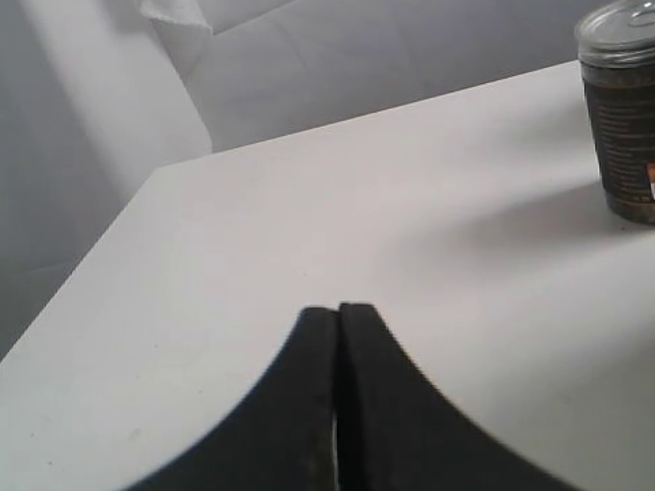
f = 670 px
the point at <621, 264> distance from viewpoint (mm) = 382
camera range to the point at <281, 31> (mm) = 815
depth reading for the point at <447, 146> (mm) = 562
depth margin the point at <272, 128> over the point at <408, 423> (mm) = 822
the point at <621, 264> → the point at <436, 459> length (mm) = 349
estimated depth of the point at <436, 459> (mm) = 70
